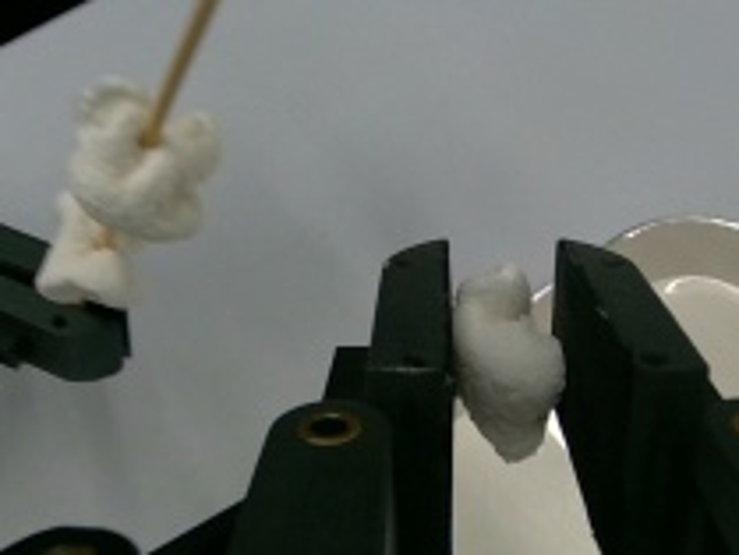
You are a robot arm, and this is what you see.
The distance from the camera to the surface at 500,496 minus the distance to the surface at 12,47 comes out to -0.23 m.
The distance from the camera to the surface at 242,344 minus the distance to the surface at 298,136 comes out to -0.05 m.
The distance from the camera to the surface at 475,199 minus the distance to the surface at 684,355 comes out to 0.18 m.
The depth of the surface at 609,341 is 0.08 m.
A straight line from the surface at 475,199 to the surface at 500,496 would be 0.10 m long.
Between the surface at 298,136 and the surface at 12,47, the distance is 0.21 m.
